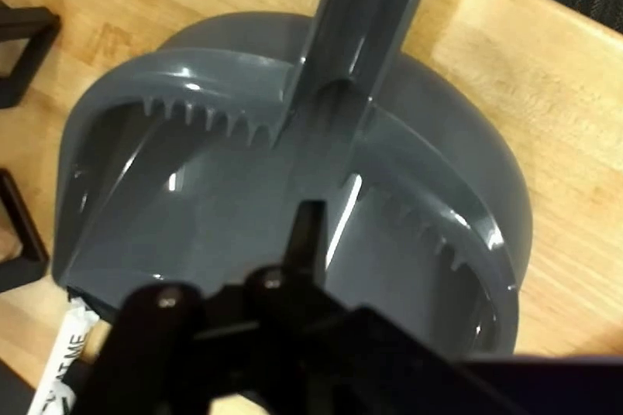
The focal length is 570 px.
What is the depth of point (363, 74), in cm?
19.5
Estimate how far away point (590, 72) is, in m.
0.255
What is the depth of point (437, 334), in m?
0.286
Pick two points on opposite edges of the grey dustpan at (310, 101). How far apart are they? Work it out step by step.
True span ≈ 15.4 cm
Edge pixels: (104, 76), (490, 124)
Span in the image = sqrt((490 - 104)^2 + (124 - 76)^2) = 389 px
